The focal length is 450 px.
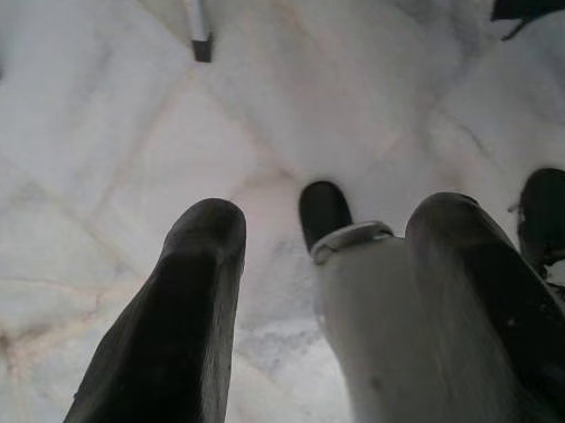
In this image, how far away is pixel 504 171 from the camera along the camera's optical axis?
0.598 meters

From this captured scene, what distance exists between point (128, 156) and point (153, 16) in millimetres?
187

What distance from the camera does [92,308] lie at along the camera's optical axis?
25.43 inches

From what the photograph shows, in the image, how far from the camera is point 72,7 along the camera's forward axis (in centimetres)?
59.3

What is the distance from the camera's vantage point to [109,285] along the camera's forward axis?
641 mm

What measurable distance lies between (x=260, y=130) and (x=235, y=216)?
518mm

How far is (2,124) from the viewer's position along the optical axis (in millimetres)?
617

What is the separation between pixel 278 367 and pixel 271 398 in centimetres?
4.9

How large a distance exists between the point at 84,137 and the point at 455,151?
501 millimetres

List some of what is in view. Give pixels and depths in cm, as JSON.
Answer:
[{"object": "marble floor", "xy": [103, 158], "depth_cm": 61.7}]

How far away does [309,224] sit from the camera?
0.591 metres

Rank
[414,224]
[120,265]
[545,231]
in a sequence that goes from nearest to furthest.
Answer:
[414,224] → [545,231] → [120,265]

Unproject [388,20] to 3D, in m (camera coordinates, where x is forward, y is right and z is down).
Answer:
(0.578, 0.138, -0.248)

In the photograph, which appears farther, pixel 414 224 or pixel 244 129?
pixel 244 129

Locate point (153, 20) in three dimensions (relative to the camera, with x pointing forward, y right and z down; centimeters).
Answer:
(58.9, -16.8, -25.0)

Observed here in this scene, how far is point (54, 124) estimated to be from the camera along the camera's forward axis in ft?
2.014

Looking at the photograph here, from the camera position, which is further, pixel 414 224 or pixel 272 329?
pixel 272 329

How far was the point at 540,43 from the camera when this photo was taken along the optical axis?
0.572m
